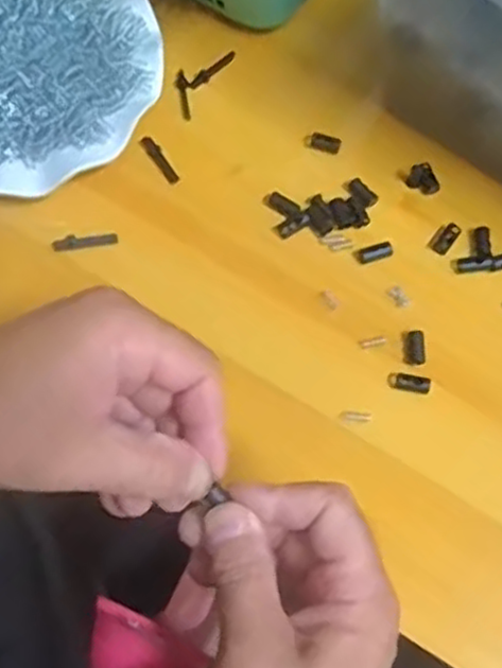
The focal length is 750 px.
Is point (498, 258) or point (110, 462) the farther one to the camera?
point (498, 258)

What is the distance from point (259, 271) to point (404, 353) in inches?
3.76

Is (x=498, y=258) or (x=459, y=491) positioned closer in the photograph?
(x=459, y=491)

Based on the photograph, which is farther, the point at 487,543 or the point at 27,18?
the point at 27,18

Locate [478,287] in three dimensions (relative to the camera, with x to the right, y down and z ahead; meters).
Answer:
(0.130, -0.026, 0.424)

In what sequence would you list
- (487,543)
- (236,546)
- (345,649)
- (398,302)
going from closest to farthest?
(345,649), (236,546), (487,543), (398,302)

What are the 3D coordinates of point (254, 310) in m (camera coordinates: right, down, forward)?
(0.002, -0.013, 0.424)

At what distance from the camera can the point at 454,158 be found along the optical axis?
1.497 feet

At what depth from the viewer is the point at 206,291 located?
42.9 centimetres

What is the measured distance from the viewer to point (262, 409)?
1.334ft

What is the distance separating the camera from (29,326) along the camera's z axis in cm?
27.3

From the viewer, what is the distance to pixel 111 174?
0.452 metres

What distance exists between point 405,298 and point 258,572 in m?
0.202

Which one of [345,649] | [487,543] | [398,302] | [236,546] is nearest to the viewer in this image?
[345,649]

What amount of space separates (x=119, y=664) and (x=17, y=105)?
0.376m

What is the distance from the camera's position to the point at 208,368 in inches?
11.50

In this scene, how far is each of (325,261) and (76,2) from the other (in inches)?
9.01

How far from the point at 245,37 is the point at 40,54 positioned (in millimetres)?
128

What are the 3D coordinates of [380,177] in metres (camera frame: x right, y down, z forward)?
(0.079, -0.094, 0.455)

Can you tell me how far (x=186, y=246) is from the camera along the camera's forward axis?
17.33 inches

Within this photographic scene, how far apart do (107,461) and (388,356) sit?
0.197 m

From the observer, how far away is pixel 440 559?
379 mm

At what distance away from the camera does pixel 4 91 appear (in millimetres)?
461
